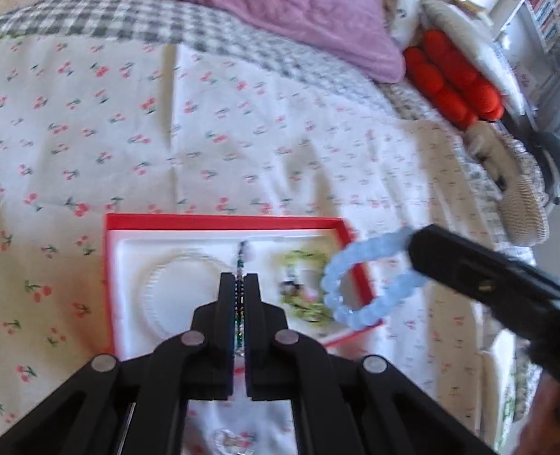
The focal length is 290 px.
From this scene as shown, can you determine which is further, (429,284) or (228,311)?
(429,284)

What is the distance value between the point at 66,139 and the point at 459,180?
0.59 m

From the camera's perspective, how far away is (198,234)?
0.17 m

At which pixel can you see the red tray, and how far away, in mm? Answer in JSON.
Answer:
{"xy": [223, 221], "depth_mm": 174}

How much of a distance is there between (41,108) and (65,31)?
0.366 feet

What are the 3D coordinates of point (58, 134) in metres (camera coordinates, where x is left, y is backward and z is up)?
(0.185, -0.178, 0.078)

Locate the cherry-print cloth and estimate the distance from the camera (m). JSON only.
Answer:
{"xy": [17, 141], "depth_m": 0.147}

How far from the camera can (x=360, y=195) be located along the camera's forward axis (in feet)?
1.07

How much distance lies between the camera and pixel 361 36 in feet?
1.75

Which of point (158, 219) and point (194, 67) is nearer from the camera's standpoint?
point (158, 219)

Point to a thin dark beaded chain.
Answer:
(240, 302)

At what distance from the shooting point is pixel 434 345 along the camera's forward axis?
290mm

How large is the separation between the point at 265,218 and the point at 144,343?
0.11 m

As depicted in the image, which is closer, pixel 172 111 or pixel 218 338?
pixel 218 338

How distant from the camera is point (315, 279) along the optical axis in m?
0.21

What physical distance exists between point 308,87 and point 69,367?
40.4 centimetres

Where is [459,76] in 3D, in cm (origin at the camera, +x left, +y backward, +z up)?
(-57.0, -65.1, 43.8)

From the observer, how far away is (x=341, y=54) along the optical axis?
1.782 ft

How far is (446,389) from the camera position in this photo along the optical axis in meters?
0.26

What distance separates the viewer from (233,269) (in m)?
0.18
